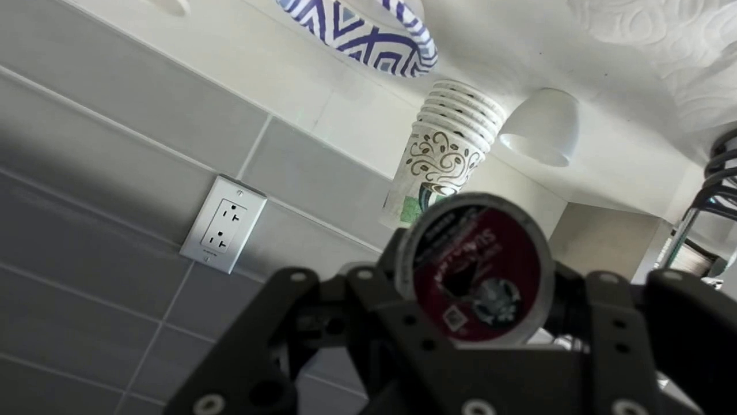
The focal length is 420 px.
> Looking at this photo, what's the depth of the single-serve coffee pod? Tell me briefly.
The single-serve coffee pod sits about 143 millimeters away.
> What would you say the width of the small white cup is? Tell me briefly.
That'd be about 55 millimeters.
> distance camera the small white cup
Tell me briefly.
Approximately 335 millimeters.
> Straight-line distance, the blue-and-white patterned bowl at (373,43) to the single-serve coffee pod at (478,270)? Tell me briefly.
Approximately 294 millimeters.
